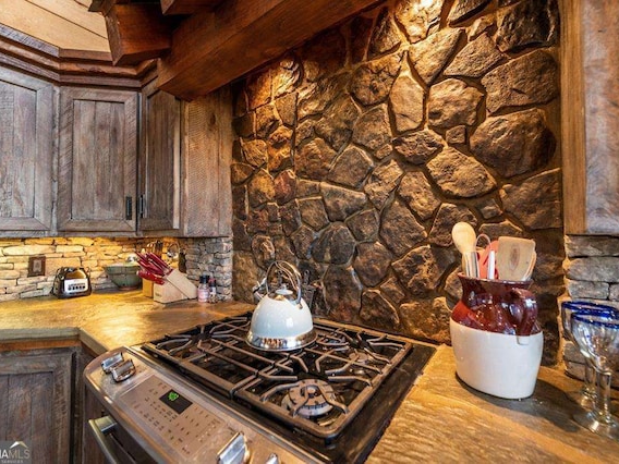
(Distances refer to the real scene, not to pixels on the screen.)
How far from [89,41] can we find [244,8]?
190 cm

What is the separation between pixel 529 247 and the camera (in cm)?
73

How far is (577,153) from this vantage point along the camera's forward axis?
0.69 metres

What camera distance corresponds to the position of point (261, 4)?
1.02 meters

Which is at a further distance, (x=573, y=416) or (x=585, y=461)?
(x=573, y=416)

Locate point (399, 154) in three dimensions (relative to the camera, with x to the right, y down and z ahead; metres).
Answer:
(0.35, -0.31, 1.11)

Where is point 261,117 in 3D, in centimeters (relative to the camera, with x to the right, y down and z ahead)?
(-27, -65, 161)

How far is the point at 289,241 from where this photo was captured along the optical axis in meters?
1.48

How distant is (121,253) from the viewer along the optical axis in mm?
2243

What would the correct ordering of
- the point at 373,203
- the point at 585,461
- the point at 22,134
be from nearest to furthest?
the point at 585,461 → the point at 373,203 → the point at 22,134

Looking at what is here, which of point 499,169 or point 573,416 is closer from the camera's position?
point 573,416

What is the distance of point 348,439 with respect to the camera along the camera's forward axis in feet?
1.80

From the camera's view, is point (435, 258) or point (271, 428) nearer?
point (271, 428)

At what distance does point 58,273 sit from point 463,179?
97.5 inches

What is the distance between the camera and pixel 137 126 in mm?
1774

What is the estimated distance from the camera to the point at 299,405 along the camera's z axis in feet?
2.01

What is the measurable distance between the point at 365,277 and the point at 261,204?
0.74 metres

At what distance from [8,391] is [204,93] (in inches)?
65.2

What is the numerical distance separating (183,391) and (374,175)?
98 centimetres

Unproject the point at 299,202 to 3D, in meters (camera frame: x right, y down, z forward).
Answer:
(-0.05, -0.15, 1.43)

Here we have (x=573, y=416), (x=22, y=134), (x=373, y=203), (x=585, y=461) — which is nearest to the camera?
(x=585, y=461)

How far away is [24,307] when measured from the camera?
1628 mm

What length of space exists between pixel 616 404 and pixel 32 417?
208cm
